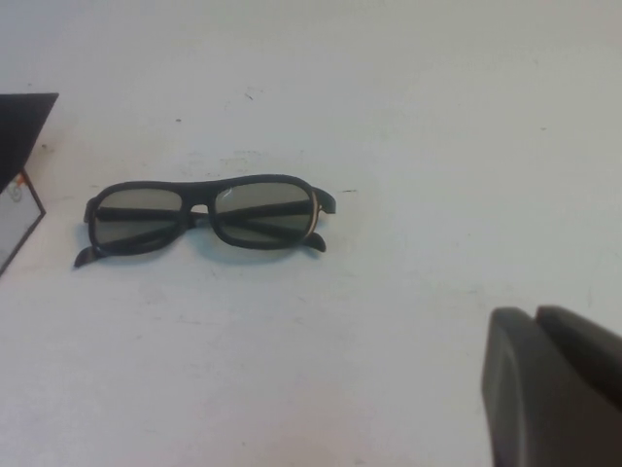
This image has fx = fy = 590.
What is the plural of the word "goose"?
Geese

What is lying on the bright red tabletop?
The surface is whitish, not red; dark-framed glasses lie on it.

The spot at pixel x=606, y=89 and the spot at pixel x=192, y=233: which one is nearer to the camera?
The spot at pixel x=192, y=233

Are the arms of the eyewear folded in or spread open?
Folded in

Along the viewing direction, how far away is the spot at pixel x=517, y=398? Roughly is fine.
10 cm

Distance of the spot at pixel x=338, y=448 from the lens? Roughly is fine.
26 cm

Check: the point @ x=22, y=126 nearer than 30 cm to camera?
No

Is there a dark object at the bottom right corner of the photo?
Yes, there is.

